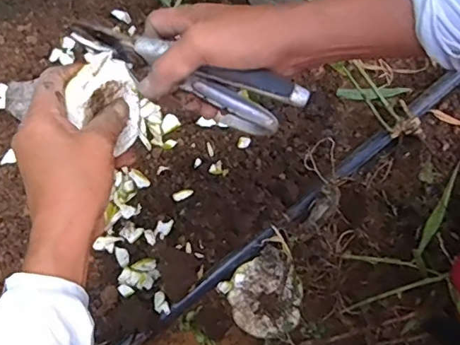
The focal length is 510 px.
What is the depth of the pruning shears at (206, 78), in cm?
41.2
